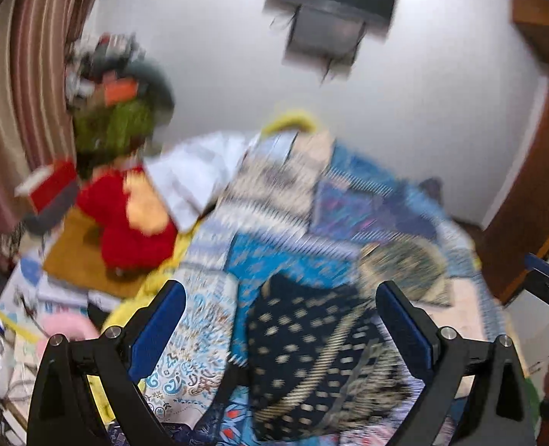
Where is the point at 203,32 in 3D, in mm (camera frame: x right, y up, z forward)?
(-461, 1195, 1071)

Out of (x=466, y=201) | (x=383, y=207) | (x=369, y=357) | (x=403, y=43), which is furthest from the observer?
(x=466, y=201)

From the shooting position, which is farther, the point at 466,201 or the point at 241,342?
the point at 466,201

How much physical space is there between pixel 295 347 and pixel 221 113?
1.517 metres

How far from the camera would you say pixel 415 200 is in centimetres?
74.2

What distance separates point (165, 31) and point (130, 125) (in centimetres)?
70.1

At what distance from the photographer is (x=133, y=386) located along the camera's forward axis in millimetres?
45

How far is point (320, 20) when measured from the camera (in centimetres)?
94.7

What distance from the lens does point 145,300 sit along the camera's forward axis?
0.317 metres

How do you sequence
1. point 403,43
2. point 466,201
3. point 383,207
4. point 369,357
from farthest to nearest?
1. point 466,201
2. point 403,43
3. point 383,207
4. point 369,357

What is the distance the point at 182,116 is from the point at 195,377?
64.03 inches

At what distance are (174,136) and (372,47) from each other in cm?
149.9

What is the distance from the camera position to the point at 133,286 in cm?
40.2

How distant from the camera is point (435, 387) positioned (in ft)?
0.134

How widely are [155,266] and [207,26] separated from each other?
1.465m

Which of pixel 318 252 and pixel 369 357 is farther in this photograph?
pixel 318 252

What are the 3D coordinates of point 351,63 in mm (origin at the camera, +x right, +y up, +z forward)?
(470, 987, 1150)

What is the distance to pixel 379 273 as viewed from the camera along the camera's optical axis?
17.79 inches

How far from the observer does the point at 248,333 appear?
11.61 inches

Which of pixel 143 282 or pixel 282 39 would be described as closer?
pixel 143 282

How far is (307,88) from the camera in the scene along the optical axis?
129.5 centimetres

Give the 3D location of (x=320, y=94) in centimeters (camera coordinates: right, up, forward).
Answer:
(29.1, 81.3, 131.0)

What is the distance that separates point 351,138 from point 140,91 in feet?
4.666
